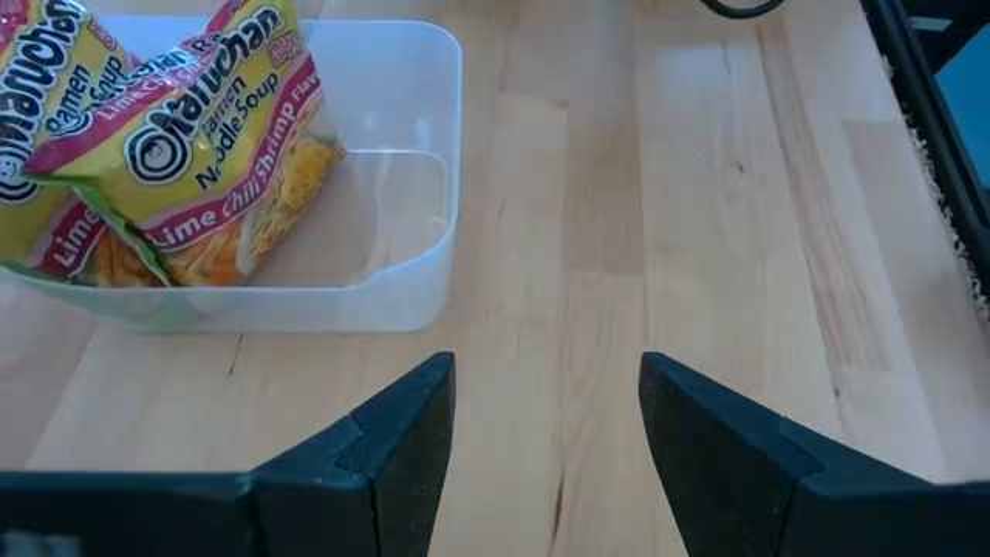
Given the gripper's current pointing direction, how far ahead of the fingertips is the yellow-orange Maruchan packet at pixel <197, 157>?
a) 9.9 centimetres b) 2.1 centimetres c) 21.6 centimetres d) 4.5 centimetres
a
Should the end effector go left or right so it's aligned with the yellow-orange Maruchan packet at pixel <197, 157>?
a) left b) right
a
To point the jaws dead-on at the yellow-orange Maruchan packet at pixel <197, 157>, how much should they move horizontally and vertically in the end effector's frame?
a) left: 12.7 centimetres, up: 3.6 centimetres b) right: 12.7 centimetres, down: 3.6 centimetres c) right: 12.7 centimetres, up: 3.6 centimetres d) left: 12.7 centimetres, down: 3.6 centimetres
a
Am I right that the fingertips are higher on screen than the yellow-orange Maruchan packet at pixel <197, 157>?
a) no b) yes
a
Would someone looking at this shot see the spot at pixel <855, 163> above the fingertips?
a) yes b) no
a
